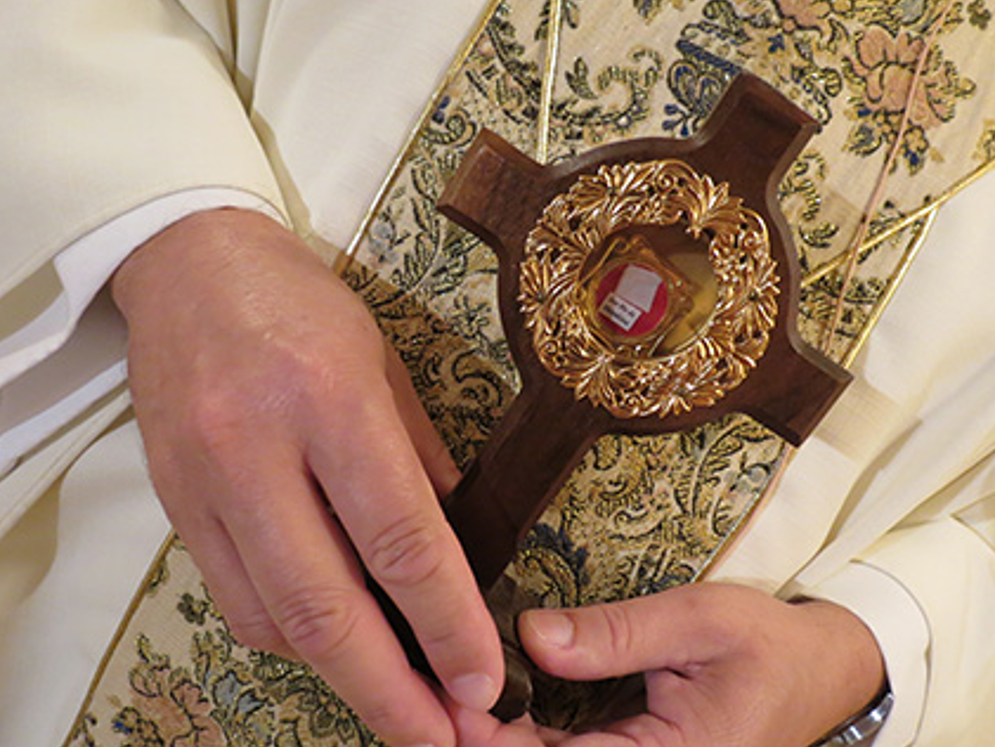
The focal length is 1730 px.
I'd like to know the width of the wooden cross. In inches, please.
5.2 in
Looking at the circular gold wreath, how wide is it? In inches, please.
3.1 in
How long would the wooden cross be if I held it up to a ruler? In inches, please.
8.1 in
